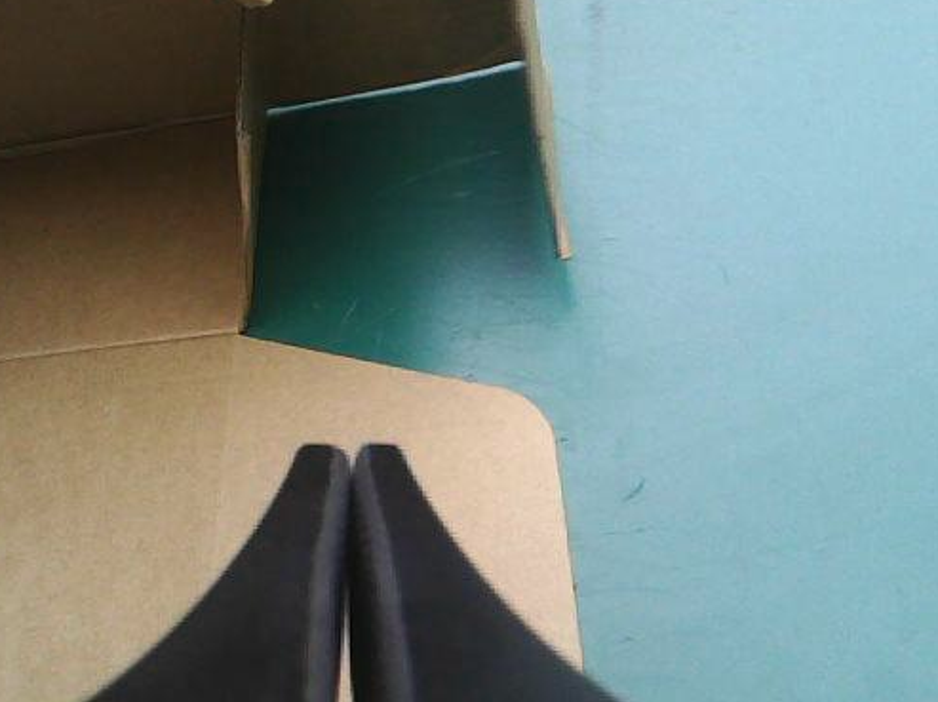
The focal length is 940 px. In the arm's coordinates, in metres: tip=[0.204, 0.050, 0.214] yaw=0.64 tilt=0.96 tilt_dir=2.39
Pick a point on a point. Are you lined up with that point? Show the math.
Point: at (352, 472)
Spot straight below the gripper: (473, 694)
Offset right in the picture ~ 0.004 m
Offset up in the picture ~ 0.000 m
Picture right, in the arm's axes = (cos(yaw), sin(yaw)) = (cos(0.64), sin(0.64)) = (0.802, 0.597)
Picture up, in the arm's axes = (-sin(yaw), cos(yaw)) = (-0.597, 0.802)
Move = offset right * picture right + offset up * picture up = 0.004 * (0.802, 0.597) + 0.000 * (-0.597, 0.802) = (0.003, 0.002) m
Target = tip + move = (0.204, 0.050) + (0.003, 0.002) = (0.207, 0.052) m
Distance to move = sqrt(0.003**2 + 0.002**2) = 0.004 m
Lined up (within 0.02 m)? 0.004 < 0.02, so yes
